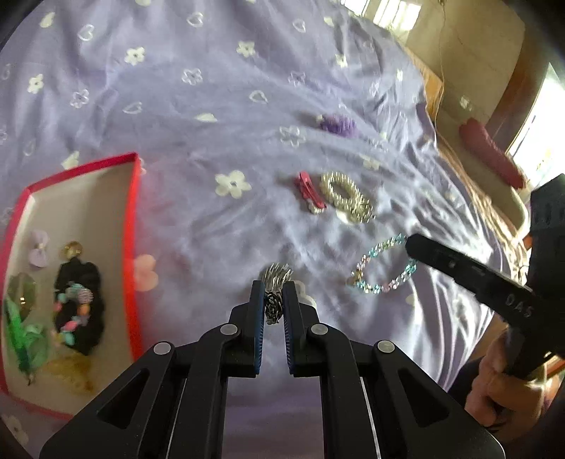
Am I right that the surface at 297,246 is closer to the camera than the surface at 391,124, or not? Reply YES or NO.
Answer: YES
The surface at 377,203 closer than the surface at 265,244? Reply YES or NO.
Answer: NO
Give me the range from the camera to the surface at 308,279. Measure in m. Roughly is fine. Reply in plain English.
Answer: The image puts the surface at 308,279 at a depth of 0.20 metres.
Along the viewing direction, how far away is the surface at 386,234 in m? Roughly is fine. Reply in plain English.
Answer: The camera's distance to the surface at 386,234 comes out to 0.26 metres.
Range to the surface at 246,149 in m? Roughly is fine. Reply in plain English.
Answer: Seen from the camera, the surface at 246,149 lies at a depth of 0.29 metres.
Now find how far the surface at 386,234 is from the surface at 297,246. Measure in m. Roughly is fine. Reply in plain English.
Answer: A string stretched from the surface at 297,246 to the surface at 386,234 would measure 0.13 metres.
